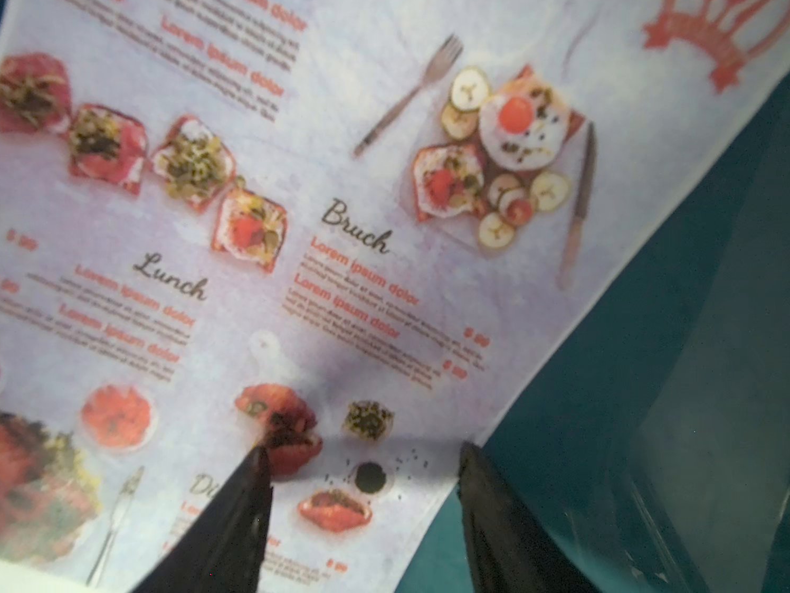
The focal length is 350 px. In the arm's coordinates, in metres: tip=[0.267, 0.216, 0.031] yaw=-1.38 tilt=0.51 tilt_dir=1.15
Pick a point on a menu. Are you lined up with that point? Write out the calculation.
Menu: pixel (305, 187)
Going straight down, the gripper lands at: (364, 469)
Gap right in the image: about -0.008 m
Gap up in the image: about 0.068 m
Image right, in the arm's axes = (cos(yaw), sin(yaw)) = (cos(-1.38), sin(-1.38)) = (0.190, -0.982)
Image up, in the arm's axes = (-sin(yaw), cos(yaw)) = (0.982, 0.190)
Move = gap right * image right + gap up * image up = -0.008 * (0.190, -0.982) + 0.068 * (0.982, 0.190) = (0.065, 0.021) m
New position = tip + move = (0.267, 0.216) + (0.065, 0.021) = (0.332, 0.237) m
Length of the move = sqrt(0.065^2 + 0.021^2) = 0.068 m
Lined up (within 0.02 m)? 0.068 >= 0.02, so no
